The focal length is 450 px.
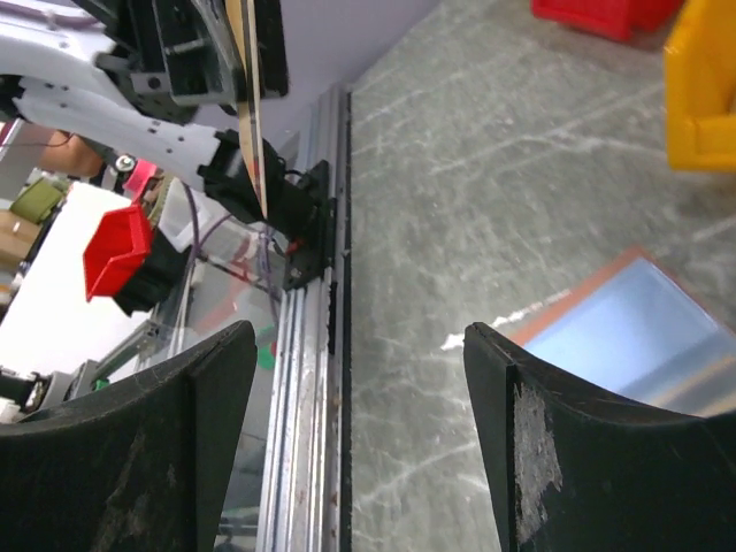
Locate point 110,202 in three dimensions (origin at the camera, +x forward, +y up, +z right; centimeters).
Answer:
(246.5, 38.3, -146.1)

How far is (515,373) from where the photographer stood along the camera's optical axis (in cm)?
9.5

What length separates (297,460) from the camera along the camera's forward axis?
424 mm

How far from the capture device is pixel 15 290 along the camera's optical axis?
8.069 feet

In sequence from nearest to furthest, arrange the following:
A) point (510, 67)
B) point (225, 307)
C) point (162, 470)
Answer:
point (162, 470), point (510, 67), point (225, 307)

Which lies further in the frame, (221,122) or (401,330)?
(221,122)

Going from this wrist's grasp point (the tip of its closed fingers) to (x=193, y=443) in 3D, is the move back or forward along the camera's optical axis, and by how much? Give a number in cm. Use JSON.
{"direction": "back", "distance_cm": 5.0}

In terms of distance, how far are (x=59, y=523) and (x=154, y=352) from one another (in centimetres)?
88.9

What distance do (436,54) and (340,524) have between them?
20.95 inches

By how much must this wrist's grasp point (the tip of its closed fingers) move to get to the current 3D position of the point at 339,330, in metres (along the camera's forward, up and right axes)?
(0.323, -0.043, -0.035)

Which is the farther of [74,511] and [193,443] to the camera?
[193,443]

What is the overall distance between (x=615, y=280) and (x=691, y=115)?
9.9 centimetres

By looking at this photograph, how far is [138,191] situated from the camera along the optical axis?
143.6 cm

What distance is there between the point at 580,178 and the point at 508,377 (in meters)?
0.284

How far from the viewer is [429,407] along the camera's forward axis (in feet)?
1.133

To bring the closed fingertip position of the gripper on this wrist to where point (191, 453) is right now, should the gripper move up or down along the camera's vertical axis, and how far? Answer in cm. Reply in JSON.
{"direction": "down", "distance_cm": 2.3}

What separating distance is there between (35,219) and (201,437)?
10.511ft

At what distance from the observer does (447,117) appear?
0.493 m

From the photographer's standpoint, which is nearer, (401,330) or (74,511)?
(74,511)

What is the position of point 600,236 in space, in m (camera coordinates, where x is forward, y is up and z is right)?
(0.306, 0.025, 0.152)

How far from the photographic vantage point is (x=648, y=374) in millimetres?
239

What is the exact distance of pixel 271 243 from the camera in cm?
65.8

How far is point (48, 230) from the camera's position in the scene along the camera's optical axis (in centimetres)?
261.8

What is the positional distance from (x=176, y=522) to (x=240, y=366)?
4.9 centimetres

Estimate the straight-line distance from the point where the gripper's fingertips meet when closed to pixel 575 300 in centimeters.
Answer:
19.4

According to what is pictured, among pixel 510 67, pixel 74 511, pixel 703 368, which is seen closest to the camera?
pixel 74 511

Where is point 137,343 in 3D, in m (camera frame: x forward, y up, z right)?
(0.871, -0.137, -0.464)
